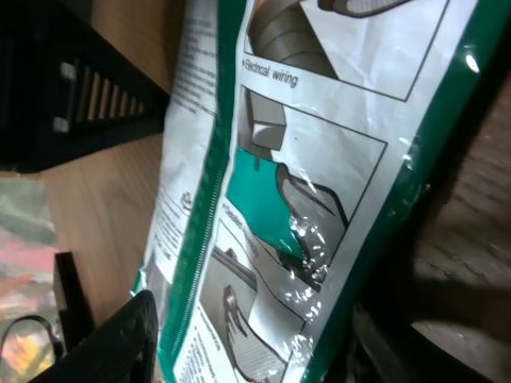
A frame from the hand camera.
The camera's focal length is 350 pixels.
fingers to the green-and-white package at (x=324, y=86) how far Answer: Looks like 66 millimetres.
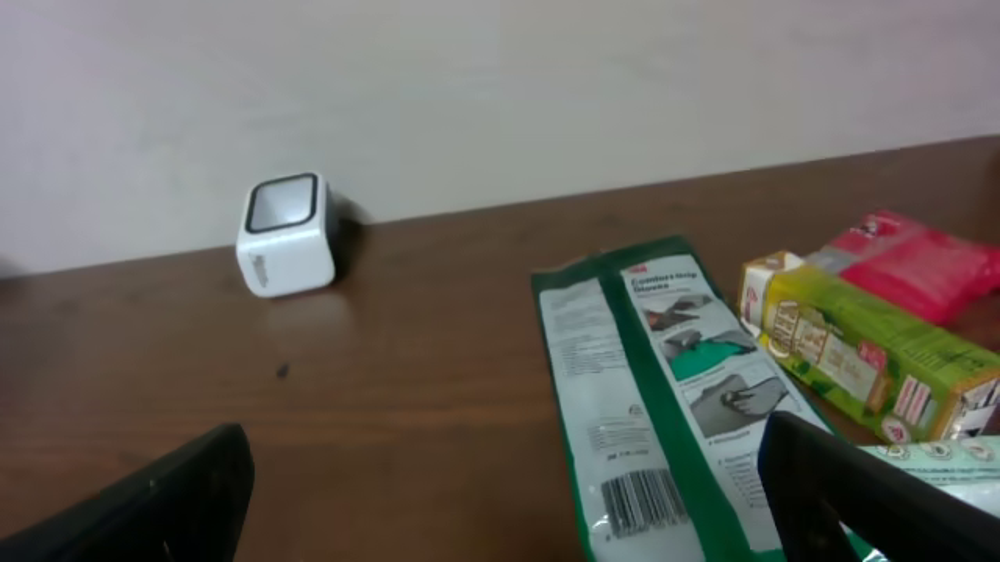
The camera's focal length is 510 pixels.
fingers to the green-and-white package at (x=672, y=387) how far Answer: Looks like 240 millimetres.
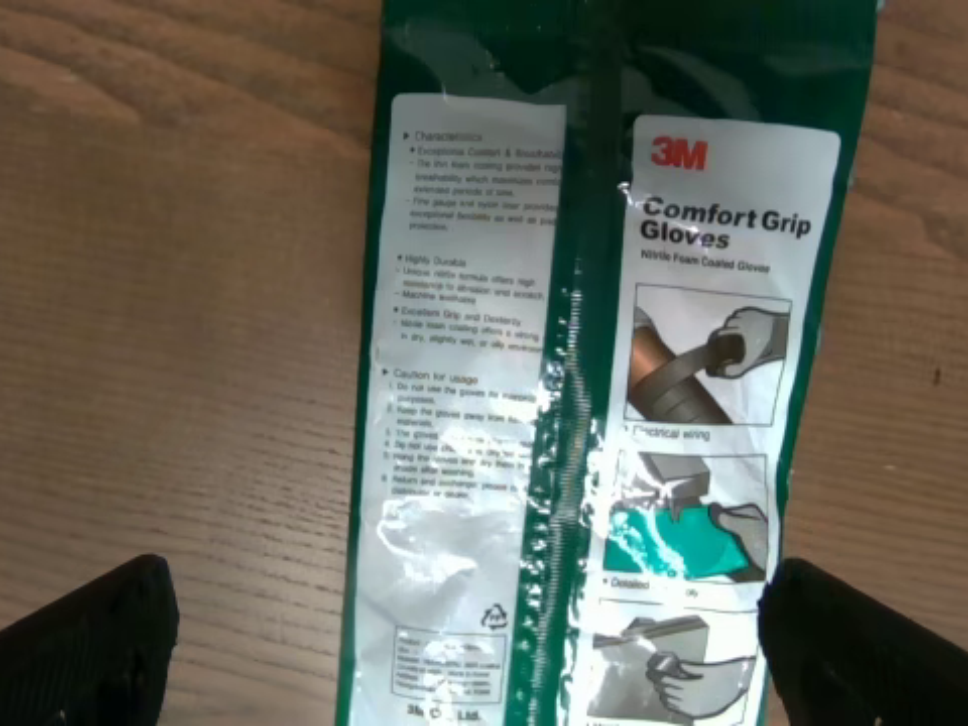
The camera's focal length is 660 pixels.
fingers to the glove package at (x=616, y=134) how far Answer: Looks like 136 millimetres.
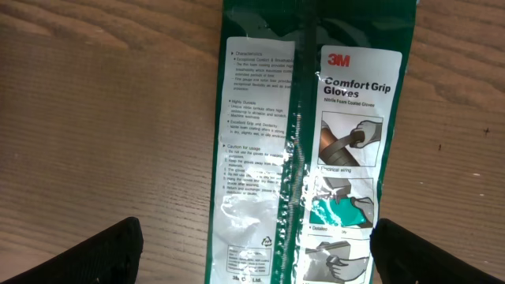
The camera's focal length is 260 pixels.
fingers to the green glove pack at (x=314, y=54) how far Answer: Looks like 135 millimetres.
